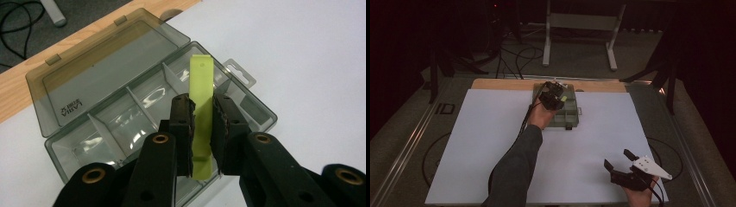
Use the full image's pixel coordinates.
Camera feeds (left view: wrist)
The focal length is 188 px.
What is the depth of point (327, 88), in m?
0.240
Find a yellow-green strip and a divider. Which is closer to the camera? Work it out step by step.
Yellow-green strip: pixel (201, 90), depth ≈ 8.8 cm
Divider: pixel (141, 107), depth ≈ 19.5 cm
Depths: 8.8 < 19.5
Closer: yellow-green strip
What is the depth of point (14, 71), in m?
0.285
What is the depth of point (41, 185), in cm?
20.3
